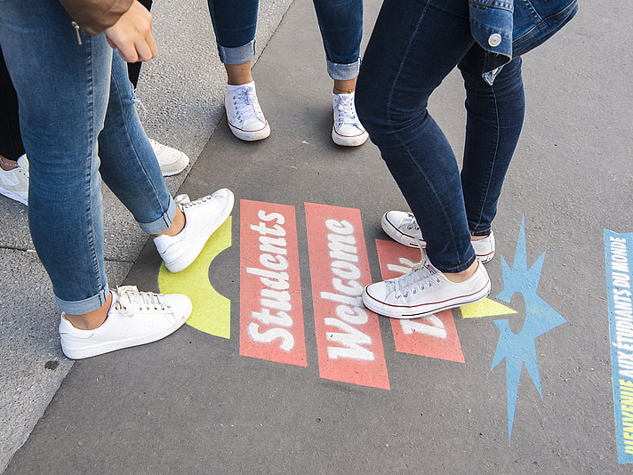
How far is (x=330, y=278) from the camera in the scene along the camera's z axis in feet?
6.25

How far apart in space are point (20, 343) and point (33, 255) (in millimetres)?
369

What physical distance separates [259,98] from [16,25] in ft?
5.70

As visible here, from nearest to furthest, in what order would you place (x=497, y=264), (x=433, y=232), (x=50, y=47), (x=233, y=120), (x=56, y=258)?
(x=50, y=47) < (x=56, y=258) < (x=433, y=232) < (x=497, y=264) < (x=233, y=120)

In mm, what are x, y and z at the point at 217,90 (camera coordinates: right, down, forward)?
(-496, -736, 2708)

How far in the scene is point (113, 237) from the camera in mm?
1971

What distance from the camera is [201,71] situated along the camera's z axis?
2.81 m

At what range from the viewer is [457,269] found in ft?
5.48

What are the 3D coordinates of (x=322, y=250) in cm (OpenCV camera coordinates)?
(2, 5, 200)

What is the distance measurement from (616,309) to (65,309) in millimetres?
1757

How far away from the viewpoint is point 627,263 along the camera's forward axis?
6.66 ft

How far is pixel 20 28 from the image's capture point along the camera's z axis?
1009 millimetres

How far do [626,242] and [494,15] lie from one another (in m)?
1.43

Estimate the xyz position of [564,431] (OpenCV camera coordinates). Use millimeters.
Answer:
(701, 550, 1531)

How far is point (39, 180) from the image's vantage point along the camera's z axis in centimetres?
121

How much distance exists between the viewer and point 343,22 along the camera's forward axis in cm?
215

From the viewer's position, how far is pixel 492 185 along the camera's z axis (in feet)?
5.68

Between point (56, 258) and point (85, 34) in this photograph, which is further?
point (56, 258)

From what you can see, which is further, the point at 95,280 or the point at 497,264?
the point at 497,264

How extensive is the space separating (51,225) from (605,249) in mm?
1919

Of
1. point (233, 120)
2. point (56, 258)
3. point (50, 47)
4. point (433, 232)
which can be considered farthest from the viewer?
point (233, 120)

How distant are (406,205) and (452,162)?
737mm

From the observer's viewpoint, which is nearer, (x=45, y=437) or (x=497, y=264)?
(x=45, y=437)
